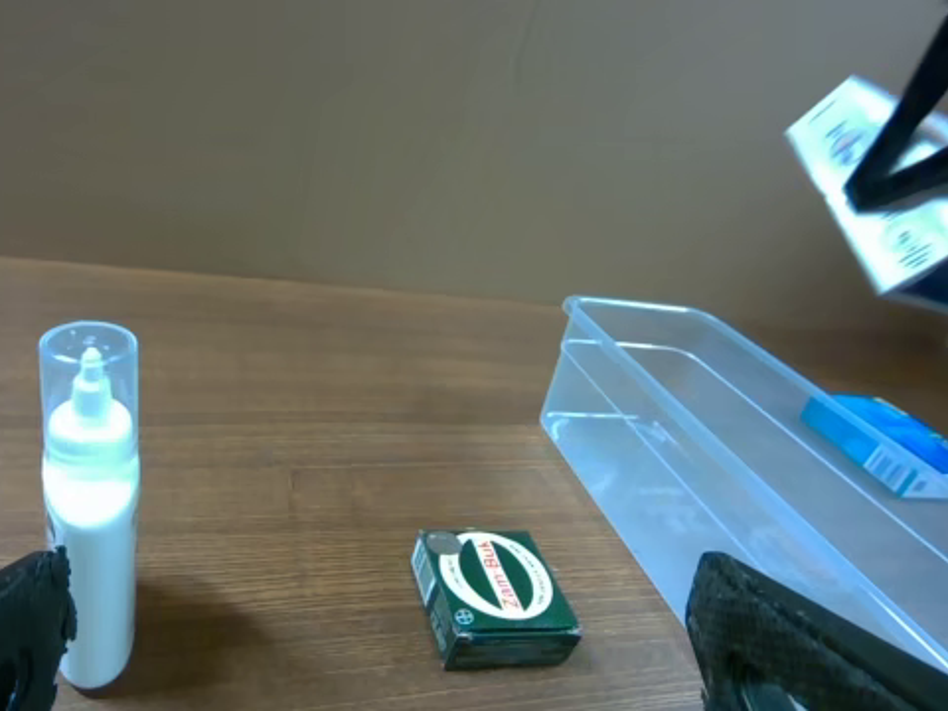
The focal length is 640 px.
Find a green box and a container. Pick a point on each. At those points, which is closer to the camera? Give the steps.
Green box: pixel (494, 603), depth ~ 29.2 cm
Container: pixel (710, 474), depth ~ 32.4 cm
Depths: 29.2 < 32.4
Closer to the camera: green box
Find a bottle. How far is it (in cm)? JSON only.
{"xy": [91, 467], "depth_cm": 19.9}
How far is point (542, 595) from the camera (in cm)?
30.1
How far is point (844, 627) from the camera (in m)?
0.069
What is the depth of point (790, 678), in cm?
7.2
